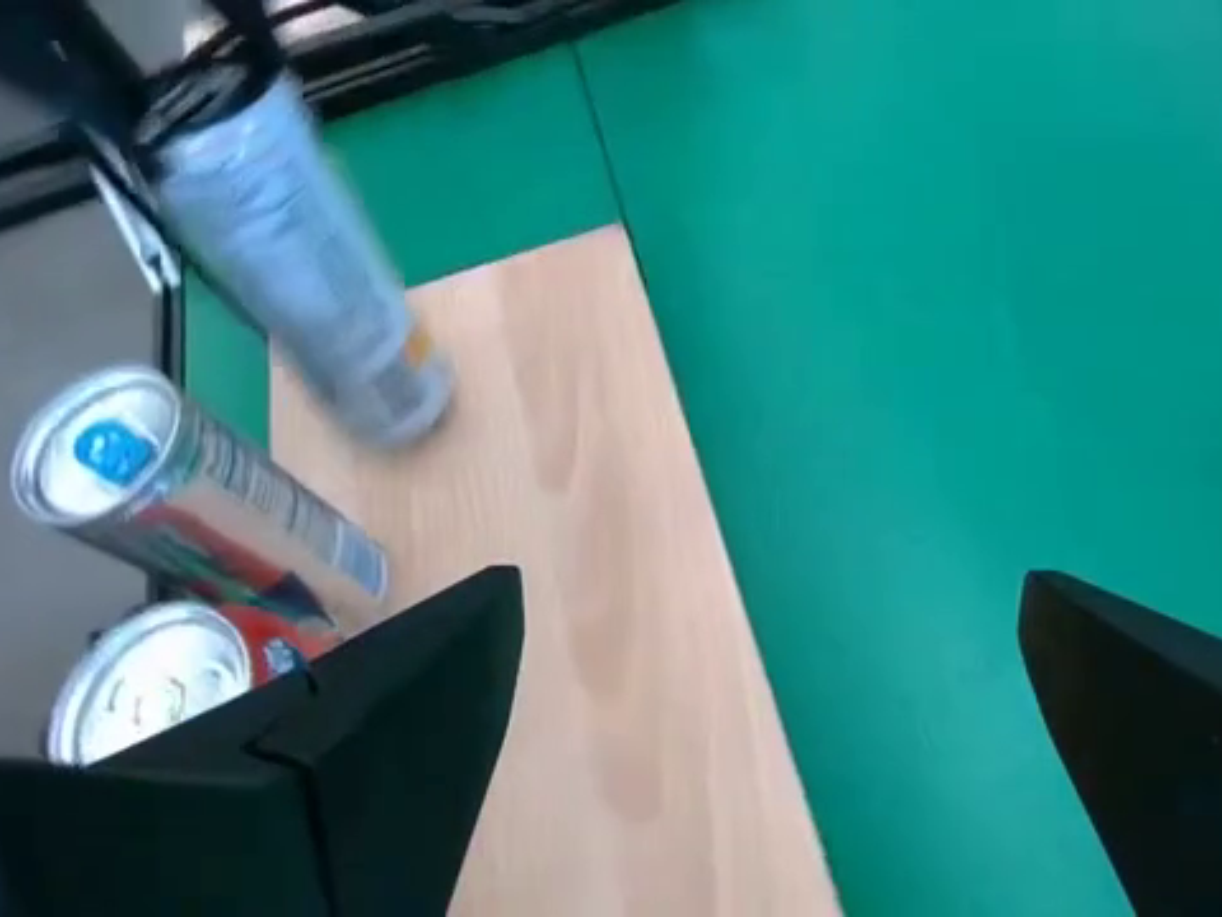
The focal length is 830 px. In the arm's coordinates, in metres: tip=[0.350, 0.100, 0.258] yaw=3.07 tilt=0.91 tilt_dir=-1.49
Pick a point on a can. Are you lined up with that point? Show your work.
Can: pixel (138, 475)
Going straight down, the gripper lands at: (843, 836)
Offset right in the image ≈ -0.191 m
Offset up in the image ≈ 0.079 m
Image right, in the arm's axes = (cos(yaw), sin(yaw)) = (cos(3.07), sin(3.07)) = (-0.997, 0.072)
Image up, in the arm's axes = (-sin(yaw), cos(yaw)) = (-0.072, -0.997)
Move = offset right · image right + offset up · image up = -0.191 · (-0.997, 0.072) + 0.079 · (-0.072, -0.997) = (0.185, -0.093) m
Target = tip + move = (0.350, 0.100) + (0.185, -0.093) = (0.535, 0.007) m
Distance to move = √(0.185² + (-0.093)²) = 0.207 m
Lined up (within 0.02 m)? 0.207 ≥ 0.02, so no
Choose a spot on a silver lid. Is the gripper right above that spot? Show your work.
Silver lid: pixel (92, 447)
Going straight down, the gripper lands at: (843, 836)
Offset right in the image ≈ -0.207 m
Offset up in the image ≈ 0.086 m
Image right, in the arm's axes = (cos(yaw), sin(yaw)) = (cos(3.07), sin(3.07)) = (-0.997, 0.072)
Image up, in the arm's axes = (-sin(yaw), cos(yaw)) = (-0.072, -0.997)
Move = offset right · image right + offset up · image up = -0.207 · (-0.997, 0.072) + 0.086 · (-0.072, -0.997) = (0.200, -0.101) m
Target = tip + move = (0.350, 0.100) + (0.200, -0.101) = (0.550, -0.001) m
Distance to move = √(0.200² + (-0.101)²) = 0.224 m
Lined up (within 0.02 m)? 0.224 ≥ 0.02, so no
